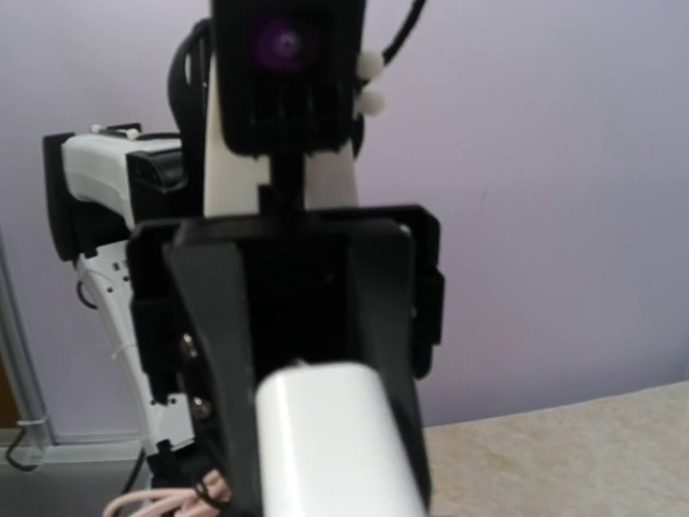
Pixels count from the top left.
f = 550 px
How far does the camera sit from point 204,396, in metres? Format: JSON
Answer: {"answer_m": 0.152}
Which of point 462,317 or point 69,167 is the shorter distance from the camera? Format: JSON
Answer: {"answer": "point 69,167"}
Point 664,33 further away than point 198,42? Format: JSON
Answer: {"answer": true}
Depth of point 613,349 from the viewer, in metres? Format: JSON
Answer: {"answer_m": 0.779}
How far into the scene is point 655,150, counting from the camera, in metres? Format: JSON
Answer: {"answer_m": 0.688}
